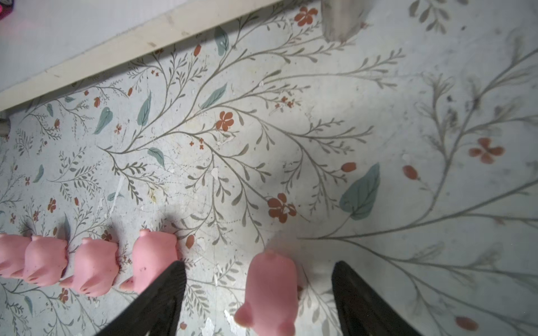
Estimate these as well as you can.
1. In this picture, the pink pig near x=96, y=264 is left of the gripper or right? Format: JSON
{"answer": "left"}
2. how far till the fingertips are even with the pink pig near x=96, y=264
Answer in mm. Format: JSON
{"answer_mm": 46}
